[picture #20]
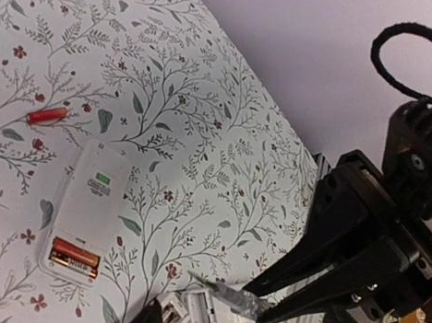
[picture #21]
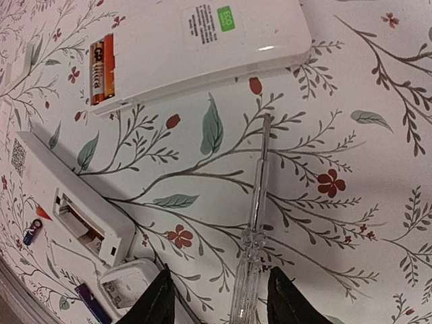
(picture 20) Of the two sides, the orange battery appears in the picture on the left.
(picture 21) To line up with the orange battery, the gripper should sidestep left.
